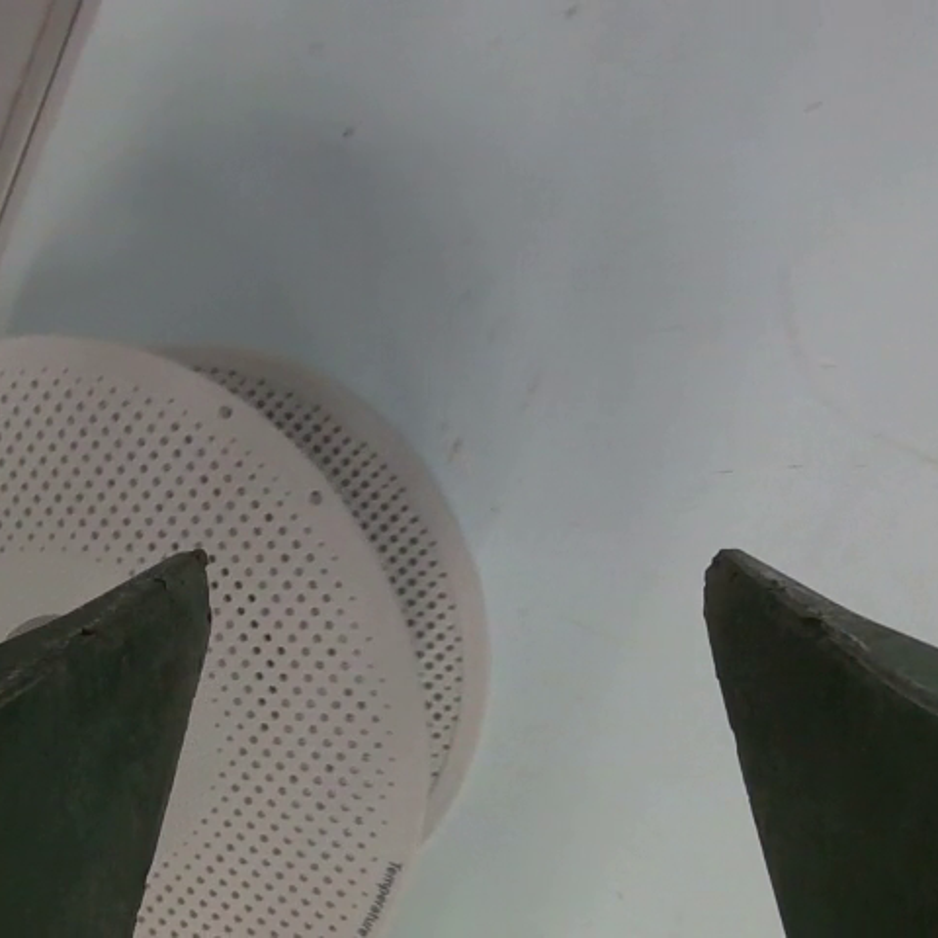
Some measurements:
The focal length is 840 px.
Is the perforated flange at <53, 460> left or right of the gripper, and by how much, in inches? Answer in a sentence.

The lateral shift required before the jaws line up with the perforated flange at <53, 460> is 4.0 in left.

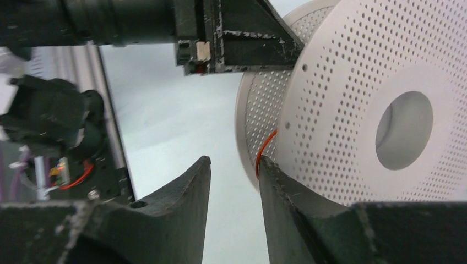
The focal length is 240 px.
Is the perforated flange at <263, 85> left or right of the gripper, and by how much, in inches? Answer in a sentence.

The lateral shift required before the jaws line up with the perforated flange at <263, 85> is 0.9 in right.

